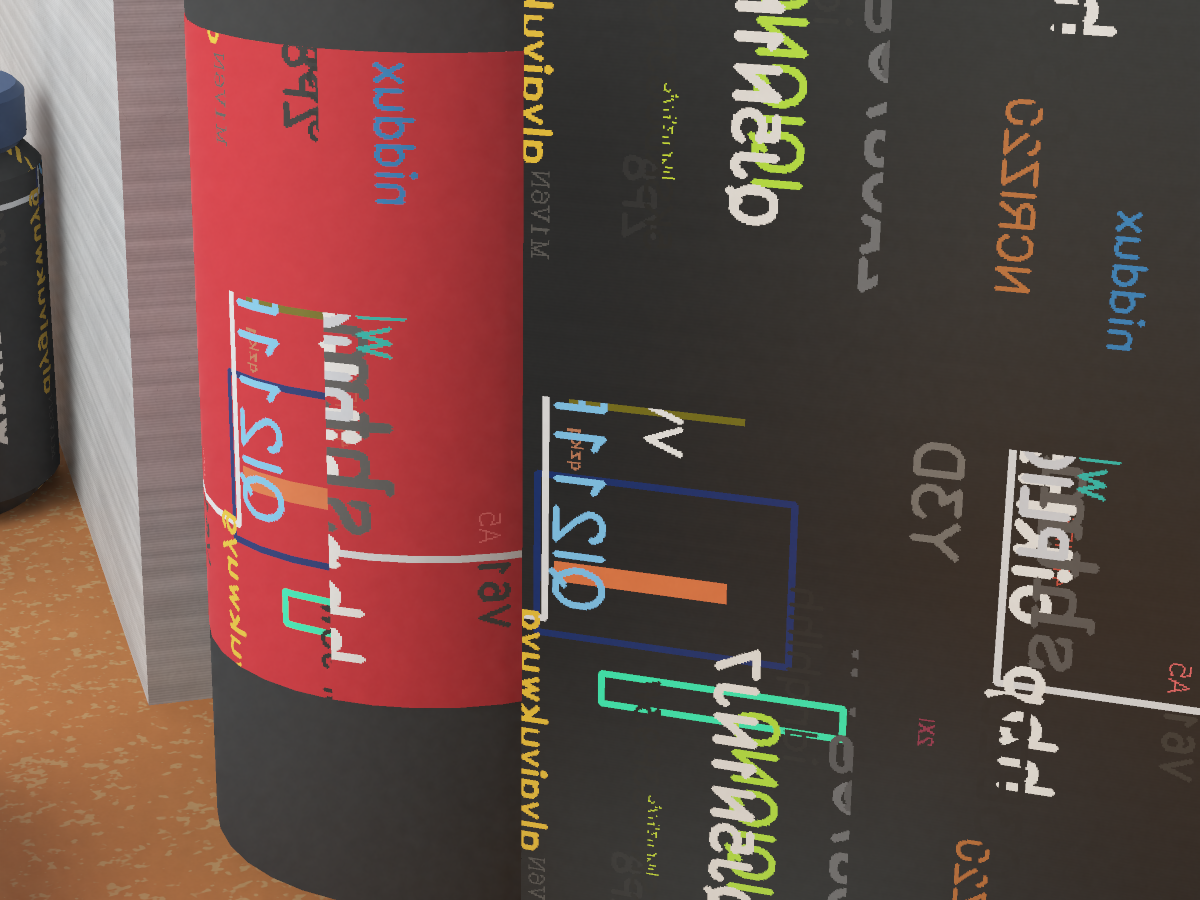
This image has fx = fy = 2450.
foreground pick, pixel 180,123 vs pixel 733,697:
Pixel 733,697.
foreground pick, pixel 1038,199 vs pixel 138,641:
Pixel 1038,199.
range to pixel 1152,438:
274 millimeters.
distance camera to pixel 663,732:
305 millimeters.
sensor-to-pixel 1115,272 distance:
270 millimeters.
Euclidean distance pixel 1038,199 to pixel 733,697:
73 millimeters.
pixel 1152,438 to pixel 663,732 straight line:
72 millimeters.
